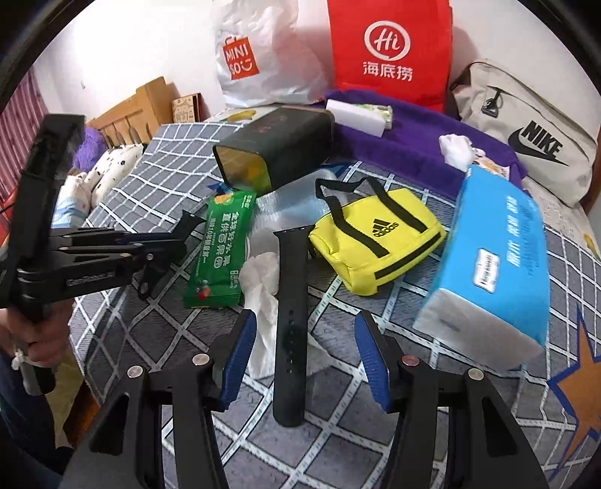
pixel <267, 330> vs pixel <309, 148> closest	Pixel <267, 330>
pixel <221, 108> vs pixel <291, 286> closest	Pixel <291, 286>
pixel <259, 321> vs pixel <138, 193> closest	Pixel <259, 321>
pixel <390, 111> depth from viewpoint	298 mm
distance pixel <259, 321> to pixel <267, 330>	8 mm
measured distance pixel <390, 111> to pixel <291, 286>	325 mm
